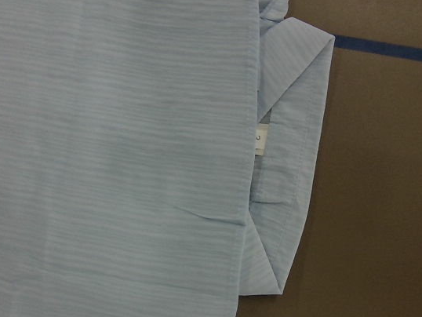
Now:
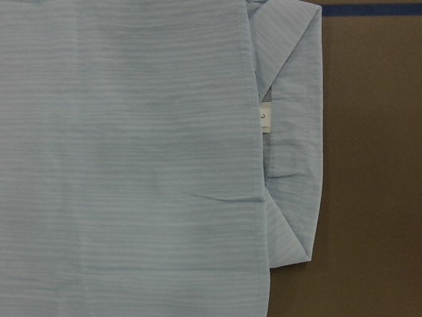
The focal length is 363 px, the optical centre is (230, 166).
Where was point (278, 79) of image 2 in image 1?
[280, 103]
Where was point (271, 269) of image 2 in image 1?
[240, 297]
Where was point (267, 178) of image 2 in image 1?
[251, 202]
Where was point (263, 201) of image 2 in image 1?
[244, 225]
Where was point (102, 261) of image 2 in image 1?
[66, 260]
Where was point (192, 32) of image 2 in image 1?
[200, 39]
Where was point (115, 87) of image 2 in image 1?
[111, 81]
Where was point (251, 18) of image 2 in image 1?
[262, 36]
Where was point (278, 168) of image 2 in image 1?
[265, 193]
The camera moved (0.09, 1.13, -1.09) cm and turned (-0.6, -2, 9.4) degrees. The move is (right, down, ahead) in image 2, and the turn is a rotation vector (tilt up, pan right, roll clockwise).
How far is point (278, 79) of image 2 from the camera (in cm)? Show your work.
In image 1: (280, 103)
Lens distortion: small
Without the rotation = (280, 103) rotated by (0.6, 2, -9.4) degrees = (282, 90)
Shift in y = 90 − 79 = 11 px
Pixels from centre = 90 − 166 = -76 px
Depth = (focal length × move down − pixels from centre × move ahead) / shift = (363 × 1.13 − (-76) × (-1.09)) / 11 = (410.19 − 82.84) / 11 = 327.35 / 11 = 29.8 cm
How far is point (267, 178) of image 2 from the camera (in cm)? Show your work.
In image 1: (251, 202)
Lens distortion: small
Without the rotation = (251, 202) rotated by (0.6, 2, -9.4) degrees = (269, 193)
Shift in y = 193 − 178 = 15 px
Pixels from centre = 193 − 166 = 27 px
Depth = (focal length × move down − pixels from centre × move ahead) / shift = (363 × 1.13 − 27 × (-1.09)) / 15 = (410.19 − (-29.43)) / 15 = 439.62 / 15 = 29.3 cm
